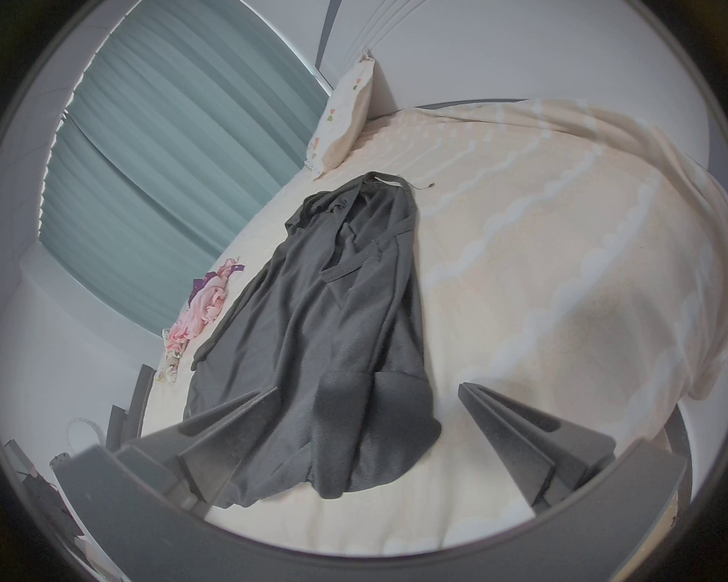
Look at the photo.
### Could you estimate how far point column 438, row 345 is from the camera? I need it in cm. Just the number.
12.1

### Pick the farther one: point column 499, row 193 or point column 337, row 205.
point column 337, row 205

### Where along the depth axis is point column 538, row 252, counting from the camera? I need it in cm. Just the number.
10.9

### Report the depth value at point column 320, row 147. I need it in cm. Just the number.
54.0

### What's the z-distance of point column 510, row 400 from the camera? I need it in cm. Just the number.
6.3

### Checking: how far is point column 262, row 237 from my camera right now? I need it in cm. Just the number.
60.0

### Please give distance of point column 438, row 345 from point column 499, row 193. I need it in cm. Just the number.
15.9

